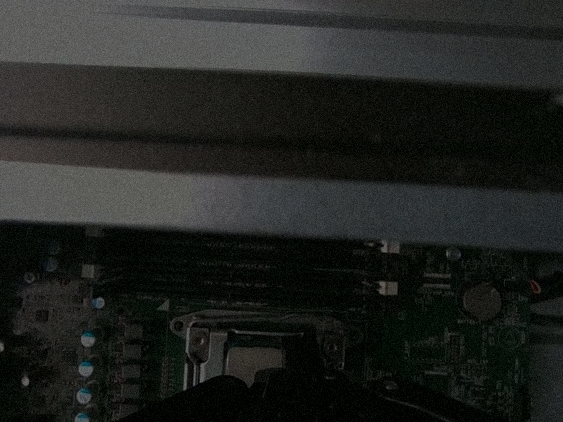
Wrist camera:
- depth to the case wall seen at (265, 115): 3.9 centimetres
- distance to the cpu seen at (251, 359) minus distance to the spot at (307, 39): -4.1 centimetres
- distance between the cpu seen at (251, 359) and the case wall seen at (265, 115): 16.3 centimetres
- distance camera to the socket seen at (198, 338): 18.1 centimetres
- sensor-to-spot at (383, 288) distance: 17.1 centimetres
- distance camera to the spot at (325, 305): 18.5 centimetres
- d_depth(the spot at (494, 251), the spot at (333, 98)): 15.0 centimetres
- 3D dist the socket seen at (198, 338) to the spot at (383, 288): 9.8 centimetres
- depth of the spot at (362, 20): 21.9 centimetres
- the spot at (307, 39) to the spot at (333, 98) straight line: 20.4 centimetres
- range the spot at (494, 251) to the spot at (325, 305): 9.7 centimetres
